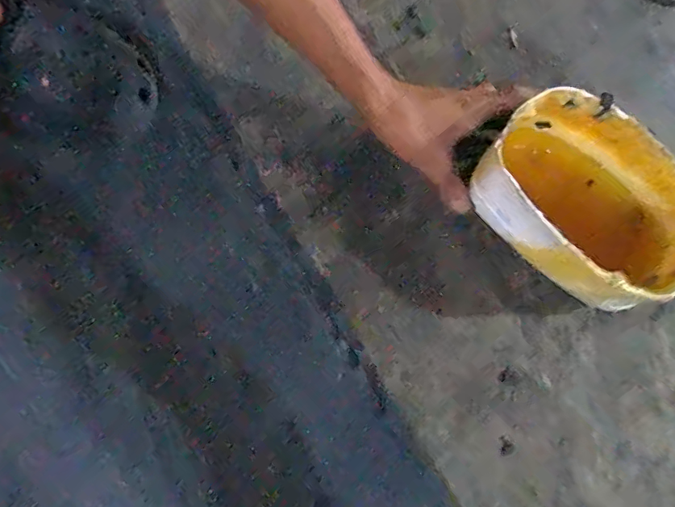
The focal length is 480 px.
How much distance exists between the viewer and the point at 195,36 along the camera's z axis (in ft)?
1.37

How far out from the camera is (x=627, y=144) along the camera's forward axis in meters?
0.42

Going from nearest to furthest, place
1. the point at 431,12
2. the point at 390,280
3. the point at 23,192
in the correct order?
the point at 23,192 < the point at 390,280 < the point at 431,12

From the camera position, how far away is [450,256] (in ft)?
1.53

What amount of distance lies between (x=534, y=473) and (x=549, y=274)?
182mm

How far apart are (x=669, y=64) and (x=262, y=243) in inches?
19.65

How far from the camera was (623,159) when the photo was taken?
431 mm

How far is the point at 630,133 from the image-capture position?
1.346 ft

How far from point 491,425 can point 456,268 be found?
14.8 centimetres

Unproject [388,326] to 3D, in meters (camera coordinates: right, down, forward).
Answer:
(0.049, 0.071, 0.466)

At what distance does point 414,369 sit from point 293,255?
15.9cm

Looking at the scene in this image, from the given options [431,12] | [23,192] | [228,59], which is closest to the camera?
[23,192]

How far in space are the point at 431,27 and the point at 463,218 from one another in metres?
0.25

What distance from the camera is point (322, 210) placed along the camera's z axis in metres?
0.47

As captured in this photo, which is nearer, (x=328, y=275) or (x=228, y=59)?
(x=228, y=59)

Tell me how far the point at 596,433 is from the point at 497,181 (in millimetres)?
251

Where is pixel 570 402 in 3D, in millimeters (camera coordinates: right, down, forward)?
(218, 139, 448)

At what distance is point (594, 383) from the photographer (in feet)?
1.48

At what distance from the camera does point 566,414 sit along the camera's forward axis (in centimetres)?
44.5

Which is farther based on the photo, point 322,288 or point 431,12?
point 431,12

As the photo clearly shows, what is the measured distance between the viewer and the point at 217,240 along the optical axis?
1.489 ft

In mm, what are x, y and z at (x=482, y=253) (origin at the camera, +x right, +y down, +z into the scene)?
(141, 0, 467)

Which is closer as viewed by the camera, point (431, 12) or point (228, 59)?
point (228, 59)
